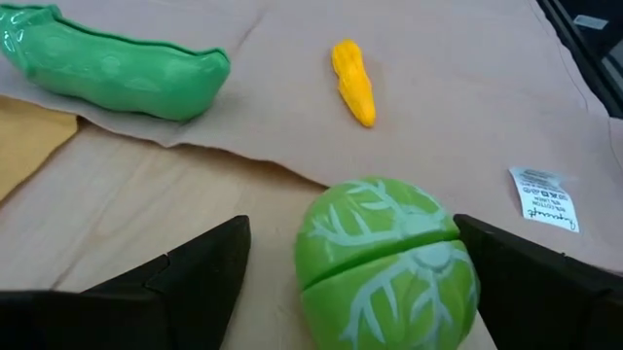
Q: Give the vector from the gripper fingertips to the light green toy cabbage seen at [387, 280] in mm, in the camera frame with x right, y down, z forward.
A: (6, 3, -42)
